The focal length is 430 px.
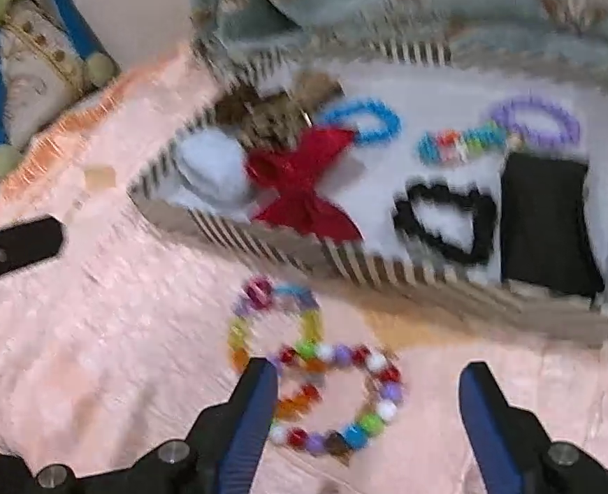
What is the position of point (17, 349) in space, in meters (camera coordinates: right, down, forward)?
(-0.235, 0.078, 0.282)

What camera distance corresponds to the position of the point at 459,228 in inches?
9.28

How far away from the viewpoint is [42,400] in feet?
0.80

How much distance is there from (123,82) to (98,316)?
0.47m

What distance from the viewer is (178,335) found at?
0.25 metres

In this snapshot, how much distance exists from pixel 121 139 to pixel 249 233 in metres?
0.32

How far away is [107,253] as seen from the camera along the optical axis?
12.56 inches

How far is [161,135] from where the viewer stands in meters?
0.44

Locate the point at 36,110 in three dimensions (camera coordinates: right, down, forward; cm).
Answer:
(-51.4, -25.6, 66.6)

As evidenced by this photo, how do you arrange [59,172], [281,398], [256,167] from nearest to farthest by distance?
[281,398], [256,167], [59,172]

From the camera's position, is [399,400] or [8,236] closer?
[8,236]

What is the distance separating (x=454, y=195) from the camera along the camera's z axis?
0.24m

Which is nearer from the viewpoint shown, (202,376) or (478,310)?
(478,310)

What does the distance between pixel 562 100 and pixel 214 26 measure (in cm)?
41.9

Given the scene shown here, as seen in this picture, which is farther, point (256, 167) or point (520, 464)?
point (256, 167)

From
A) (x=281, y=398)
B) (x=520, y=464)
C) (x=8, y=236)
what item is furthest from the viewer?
(x=281, y=398)

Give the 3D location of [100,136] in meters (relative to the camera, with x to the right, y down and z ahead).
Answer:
(-0.262, -0.139, 0.490)

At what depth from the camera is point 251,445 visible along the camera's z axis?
93 millimetres

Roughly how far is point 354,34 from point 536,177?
290mm

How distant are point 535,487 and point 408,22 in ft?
1.37

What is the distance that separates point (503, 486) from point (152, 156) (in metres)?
0.43

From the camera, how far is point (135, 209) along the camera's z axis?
0.34 metres

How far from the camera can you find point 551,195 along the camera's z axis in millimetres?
193
